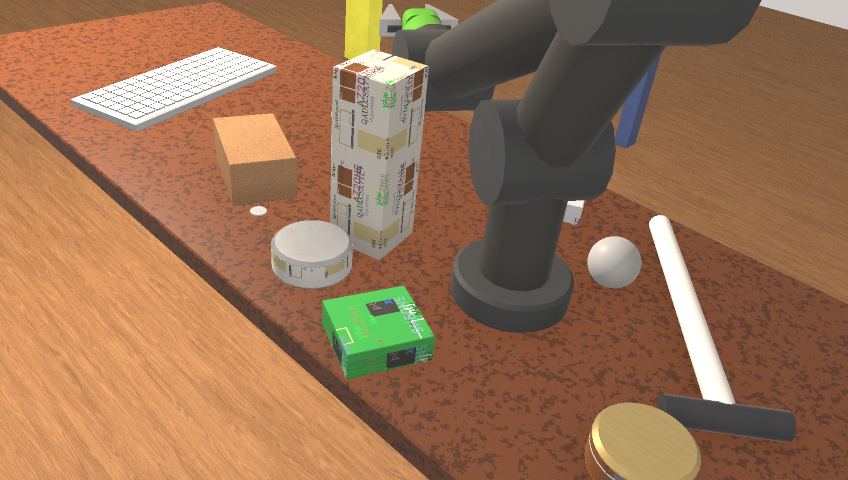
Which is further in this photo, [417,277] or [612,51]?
[417,277]

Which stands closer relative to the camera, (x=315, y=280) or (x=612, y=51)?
(x=612, y=51)

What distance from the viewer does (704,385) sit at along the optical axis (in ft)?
2.08

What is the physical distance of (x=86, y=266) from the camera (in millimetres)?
1737

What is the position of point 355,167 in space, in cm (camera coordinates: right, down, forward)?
(-7.2, -7.6, 72.9)

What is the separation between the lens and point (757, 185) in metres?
2.44

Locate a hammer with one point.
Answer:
[707,362]

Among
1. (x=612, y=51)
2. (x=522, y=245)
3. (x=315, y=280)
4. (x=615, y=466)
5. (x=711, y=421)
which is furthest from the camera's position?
(x=315, y=280)

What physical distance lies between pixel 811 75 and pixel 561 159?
11.525 feet

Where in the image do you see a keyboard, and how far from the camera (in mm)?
(173, 88), 1063 mm

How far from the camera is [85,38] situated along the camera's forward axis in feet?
4.08

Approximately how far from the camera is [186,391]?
1.44 m

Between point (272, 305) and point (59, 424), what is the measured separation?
892 mm

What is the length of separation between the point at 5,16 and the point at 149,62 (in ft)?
8.26

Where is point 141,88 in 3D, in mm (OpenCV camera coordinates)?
(-426, -228, 1053)

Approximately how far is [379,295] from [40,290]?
1.30 metres

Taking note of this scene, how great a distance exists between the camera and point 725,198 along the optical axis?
234.1 cm

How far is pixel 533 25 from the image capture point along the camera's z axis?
21.52 inches

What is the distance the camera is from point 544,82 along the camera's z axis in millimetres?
543
